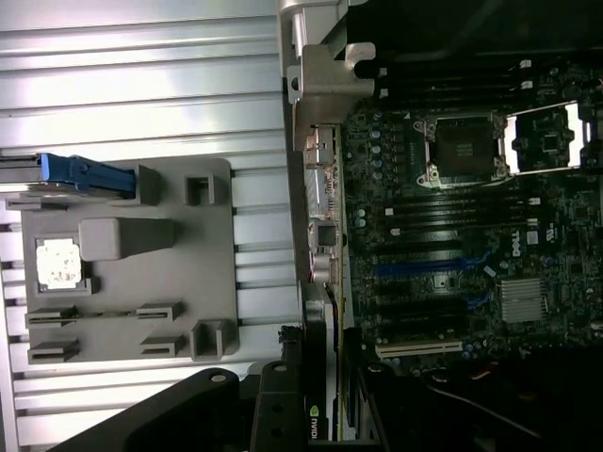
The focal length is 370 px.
Question: Judging by depth only, is the board at pixel 443,217 nearer to the viewer than the spot at 332,78? Yes or no?
Answer: No.

Question: If I'm looking through this camera, how far away is the spot at 54,393?
Answer: 39.8 centimetres.

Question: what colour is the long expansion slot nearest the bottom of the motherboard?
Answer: It's off-white.

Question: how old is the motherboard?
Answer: Can't tell the motherboard's age from the photo.

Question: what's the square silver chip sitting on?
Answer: It's sitting on the grey plate with the raised holders, on the left.

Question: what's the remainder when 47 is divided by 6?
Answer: The remainder is 5, since 6 times 7 is 42.

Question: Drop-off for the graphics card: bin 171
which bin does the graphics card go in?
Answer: Bin 171

